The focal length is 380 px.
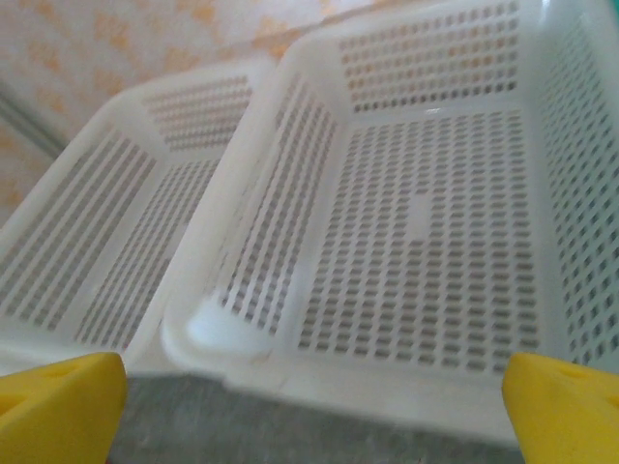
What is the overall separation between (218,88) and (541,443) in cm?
44.5

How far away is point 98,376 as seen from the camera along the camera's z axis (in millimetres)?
83

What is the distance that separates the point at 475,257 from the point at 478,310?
0.143 feet

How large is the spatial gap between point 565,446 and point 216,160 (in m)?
0.482

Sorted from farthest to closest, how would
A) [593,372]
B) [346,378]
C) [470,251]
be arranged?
[470,251], [346,378], [593,372]

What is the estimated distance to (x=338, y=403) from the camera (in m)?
0.171

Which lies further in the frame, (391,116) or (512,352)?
(391,116)

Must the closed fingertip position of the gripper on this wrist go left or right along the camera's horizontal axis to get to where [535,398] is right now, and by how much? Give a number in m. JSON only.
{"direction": "right", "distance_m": 0.048}

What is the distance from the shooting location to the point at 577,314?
220 mm

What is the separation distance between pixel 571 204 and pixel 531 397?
8.40 inches

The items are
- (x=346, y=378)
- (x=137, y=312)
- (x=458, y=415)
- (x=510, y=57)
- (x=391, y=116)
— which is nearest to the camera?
(x=458, y=415)

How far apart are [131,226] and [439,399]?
43.6 centimetres

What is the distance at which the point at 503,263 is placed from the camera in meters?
0.280

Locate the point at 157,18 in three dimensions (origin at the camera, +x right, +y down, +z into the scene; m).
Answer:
(-0.188, -0.253, 0.451)

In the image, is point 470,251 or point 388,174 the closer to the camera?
point 470,251

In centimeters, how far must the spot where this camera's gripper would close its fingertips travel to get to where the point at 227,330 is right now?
18.2

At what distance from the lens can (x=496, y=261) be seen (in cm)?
28.3

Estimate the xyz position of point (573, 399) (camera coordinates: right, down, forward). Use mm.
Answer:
(49, 32, 70)

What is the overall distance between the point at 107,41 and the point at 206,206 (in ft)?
1.191

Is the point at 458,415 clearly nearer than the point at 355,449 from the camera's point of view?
Yes

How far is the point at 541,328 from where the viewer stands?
9.71 inches

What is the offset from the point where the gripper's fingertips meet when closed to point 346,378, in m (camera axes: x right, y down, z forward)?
(0.015, 0.034, 0.082)

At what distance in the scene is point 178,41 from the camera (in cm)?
47.0

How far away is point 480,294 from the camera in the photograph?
27.3 centimetres

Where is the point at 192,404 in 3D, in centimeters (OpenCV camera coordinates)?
(-10.1, 14.7, 31.3)

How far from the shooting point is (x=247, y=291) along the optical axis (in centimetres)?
28.5

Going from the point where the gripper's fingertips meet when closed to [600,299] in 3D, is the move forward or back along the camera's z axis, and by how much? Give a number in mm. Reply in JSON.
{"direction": "forward", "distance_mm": 105}
